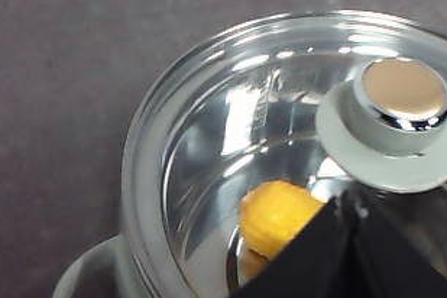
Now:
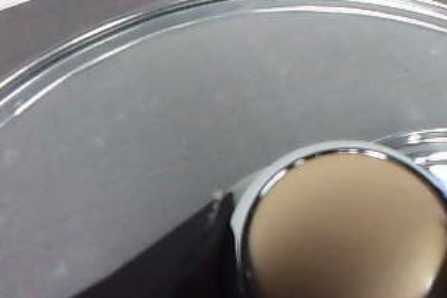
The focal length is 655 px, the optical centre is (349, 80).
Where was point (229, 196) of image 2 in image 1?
moved
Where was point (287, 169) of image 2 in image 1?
moved
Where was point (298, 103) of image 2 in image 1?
out of view
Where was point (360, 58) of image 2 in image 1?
out of view
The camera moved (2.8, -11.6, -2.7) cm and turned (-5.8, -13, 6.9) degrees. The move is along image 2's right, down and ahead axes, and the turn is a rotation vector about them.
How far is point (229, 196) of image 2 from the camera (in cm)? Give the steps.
Same point in image 1: it moved, so can't triangulate
Estimated depth ≈ 12.7 cm
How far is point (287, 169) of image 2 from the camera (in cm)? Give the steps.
Same point in image 1: it moved, so can't triangulate
Estimated depth ≈ 11.8 cm
